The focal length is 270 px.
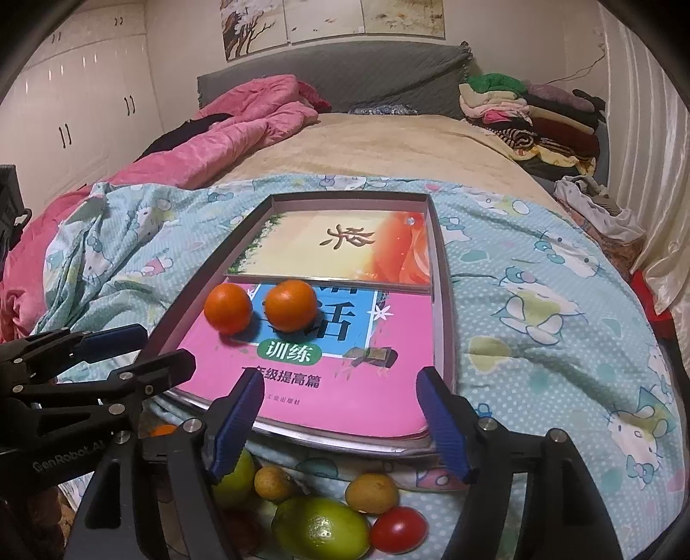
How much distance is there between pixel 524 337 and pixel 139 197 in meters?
0.611

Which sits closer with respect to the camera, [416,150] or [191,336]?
[191,336]

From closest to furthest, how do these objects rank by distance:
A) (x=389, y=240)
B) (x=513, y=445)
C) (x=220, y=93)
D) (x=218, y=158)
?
1. (x=513, y=445)
2. (x=389, y=240)
3. (x=218, y=158)
4. (x=220, y=93)

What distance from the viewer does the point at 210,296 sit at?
19.7 cm

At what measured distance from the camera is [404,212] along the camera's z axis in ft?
1.033

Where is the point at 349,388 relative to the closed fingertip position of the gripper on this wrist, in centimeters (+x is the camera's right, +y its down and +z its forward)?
(0.3, 2.0, 3.7)

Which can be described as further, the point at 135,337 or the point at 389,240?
the point at 389,240

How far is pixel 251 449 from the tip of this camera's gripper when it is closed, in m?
0.076

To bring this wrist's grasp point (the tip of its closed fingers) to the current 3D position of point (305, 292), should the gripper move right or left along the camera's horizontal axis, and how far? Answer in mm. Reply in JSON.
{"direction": "left", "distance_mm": 28}

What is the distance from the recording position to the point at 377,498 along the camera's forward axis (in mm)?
106

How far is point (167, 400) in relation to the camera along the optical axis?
15.0 centimetres

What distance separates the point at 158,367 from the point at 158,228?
419 mm

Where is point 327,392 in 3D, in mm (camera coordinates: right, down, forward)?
(-10, 59, 165)

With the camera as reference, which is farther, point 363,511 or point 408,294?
point 408,294

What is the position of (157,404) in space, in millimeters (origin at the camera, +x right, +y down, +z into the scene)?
(-139, 77, 152)

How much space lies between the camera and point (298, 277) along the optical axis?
24.3 cm

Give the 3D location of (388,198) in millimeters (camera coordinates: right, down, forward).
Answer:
(59, -134, 321)

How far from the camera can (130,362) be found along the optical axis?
0.172m

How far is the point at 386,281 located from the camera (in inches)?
8.86

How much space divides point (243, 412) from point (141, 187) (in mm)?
543

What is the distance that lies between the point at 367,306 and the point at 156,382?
165mm

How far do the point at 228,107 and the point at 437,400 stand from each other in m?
1.923

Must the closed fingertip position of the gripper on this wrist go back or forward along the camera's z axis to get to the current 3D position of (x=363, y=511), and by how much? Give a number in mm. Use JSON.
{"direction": "back", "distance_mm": 23}

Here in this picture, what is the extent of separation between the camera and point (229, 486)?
111 mm

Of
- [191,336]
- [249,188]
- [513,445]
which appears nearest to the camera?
[513,445]

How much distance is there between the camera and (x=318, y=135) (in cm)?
84.1

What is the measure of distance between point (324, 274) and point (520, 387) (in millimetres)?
191
